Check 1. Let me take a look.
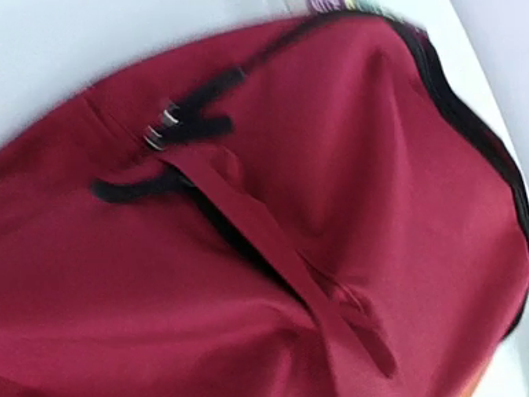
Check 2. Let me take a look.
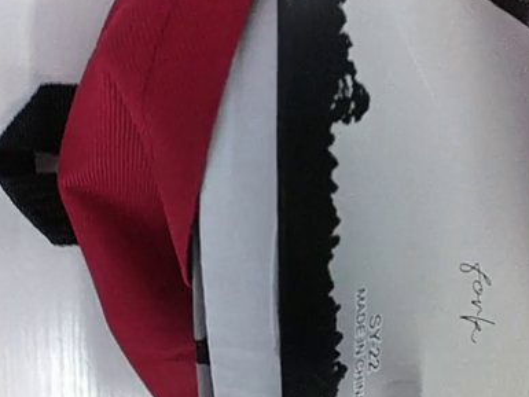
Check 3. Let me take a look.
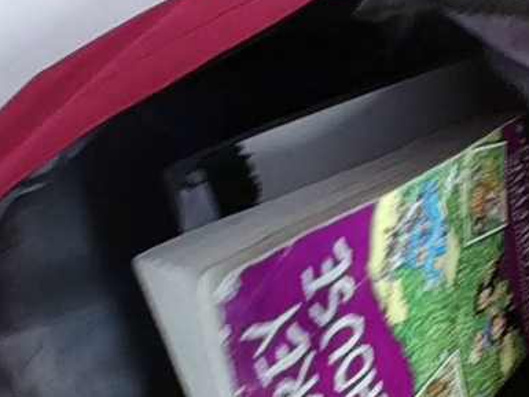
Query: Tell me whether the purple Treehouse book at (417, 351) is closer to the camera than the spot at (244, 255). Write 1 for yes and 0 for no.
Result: 0
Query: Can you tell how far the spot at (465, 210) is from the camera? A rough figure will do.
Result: 16 centimeters
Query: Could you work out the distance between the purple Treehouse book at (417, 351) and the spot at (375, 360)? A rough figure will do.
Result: 2 centimeters
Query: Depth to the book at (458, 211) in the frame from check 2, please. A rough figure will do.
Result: 11 centimeters
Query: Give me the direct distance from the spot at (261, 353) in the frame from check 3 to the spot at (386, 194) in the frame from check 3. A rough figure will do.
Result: 5 centimeters
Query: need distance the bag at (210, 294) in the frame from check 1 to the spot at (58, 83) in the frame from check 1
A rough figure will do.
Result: 25 centimeters
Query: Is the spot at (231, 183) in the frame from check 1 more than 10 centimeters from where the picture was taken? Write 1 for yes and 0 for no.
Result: 1
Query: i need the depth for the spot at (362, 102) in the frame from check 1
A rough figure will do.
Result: 26 centimeters
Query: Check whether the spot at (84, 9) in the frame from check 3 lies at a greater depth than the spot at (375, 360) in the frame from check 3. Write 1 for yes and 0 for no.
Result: 1
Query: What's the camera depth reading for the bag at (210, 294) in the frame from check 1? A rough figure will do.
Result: 18 centimeters
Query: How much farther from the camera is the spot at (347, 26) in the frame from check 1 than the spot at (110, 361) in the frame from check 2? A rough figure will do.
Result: 11 centimeters
